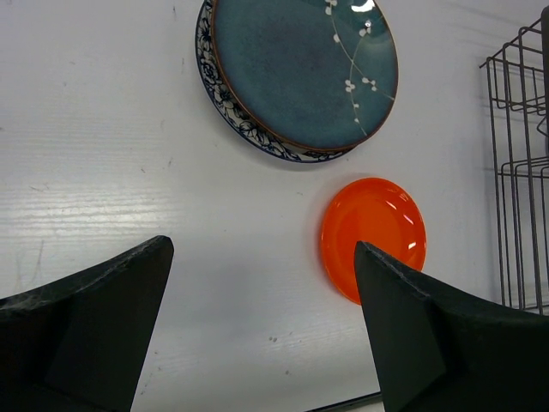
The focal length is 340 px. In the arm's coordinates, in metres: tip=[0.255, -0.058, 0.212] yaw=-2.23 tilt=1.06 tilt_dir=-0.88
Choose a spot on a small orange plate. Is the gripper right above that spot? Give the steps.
Small orange plate: at (372, 210)
Going straight down, the gripper lands at: (195, 249)
Gap right in the picture ≈ 0.204 m
Gap up in the picture ≈ 0.050 m
Picture right, in the arm's axes = (cos(yaw), sin(yaw)) = (cos(-2.23), sin(-2.23)) = (-0.612, -0.790)
Picture up, in the arm's axes = (-sin(yaw), cos(yaw)) = (0.790, -0.612)
Move = gap right × picture right + gap up × picture up = 0.204 × (-0.612, -0.790) + 0.050 × (0.790, -0.612) = (-0.085, -0.192) m
Goal = tip + move = (0.255, -0.058) + (-0.085, -0.192) = (0.170, -0.250) m
Length of the move = √((-0.085)² + (-0.192)²) = 0.210 m
Lined up (within 0.02 m)? 0.210 ≥ 0.02, so no
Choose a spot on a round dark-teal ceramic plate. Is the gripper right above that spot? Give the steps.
Round dark-teal ceramic plate: at (310, 66)
Going straight down, the gripper lands at: (195, 249)
Gap right in the picture ≈ 0.106 m
Gap up in the picture ≈ 0.196 m
Picture right, in the arm's axes = (cos(yaw), sin(yaw)) = (cos(-2.23), sin(-2.23)) = (-0.612, -0.790)
Picture up, in the arm's axes = (-sin(yaw), cos(yaw)) = (0.790, -0.612)
Move = gap right × picture right + gap up × picture up = 0.106 × (-0.612, -0.790) + 0.196 × (0.790, -0.612) = (0.090, -0.204) m
Goal = tip + move = (0.255, -0.058) + (0.090, -0.204) = (0.345, -0.262) m
Length of the move = √(0.090² + (-0.204)²) = 0.223 m
Lined up (within 0.02 m)? 0.223 ≥ 0.02, so no
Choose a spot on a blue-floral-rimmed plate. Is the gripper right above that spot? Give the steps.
Blue-floral-rimmed plate: at (221, 98)
Going straight down, the gripper lands at: (195, 249)
Gap right in the picture ≈ 0.011 m
Gap up in the picture ≈ 0.141 m
Picture right, in the arm's axes = (cos(yaw), sin(yaw)) = (cos(-2.23), sin(-2.23)) = (-0.612, -0.790)
Picture up, in the arm's axes = (-sin(yaw), cos(yaw)) = (0.790, -0.612)
Move = gap right × picture right + gap up × picture up = 0.011 × (-0.612, -0.790) + 0.141 × (0.790, -0.612) = (0.105, -0.095) m
Goal = tip + move = (0.255, -0.058) + (0.105, -0.095) = (0.360, -0.153) m
Length of the move = √(0.105² + (-0.095)²) = 0.142 m
Lined up (within 0.02 m)? 0.142 ≥ 0.02, so no
